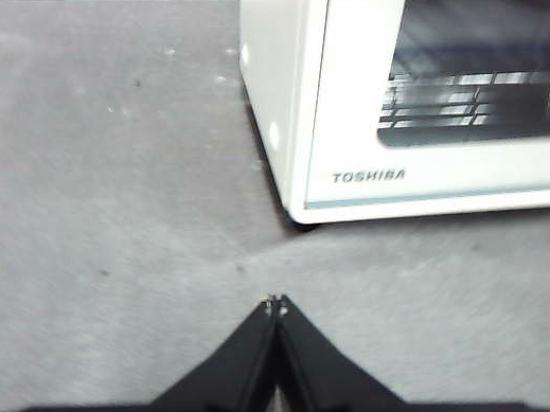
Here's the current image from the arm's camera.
(1) How far into the scene is the surface at <118, 139>, counting from the camera?
Solution: ~0.367 metres
(2) What's the depth to the surface at <183, 218>?
Solution: ~0.299 metres
(3) Estimate depth: the surface at <194, 254>.
Solution: ~0.275 metres
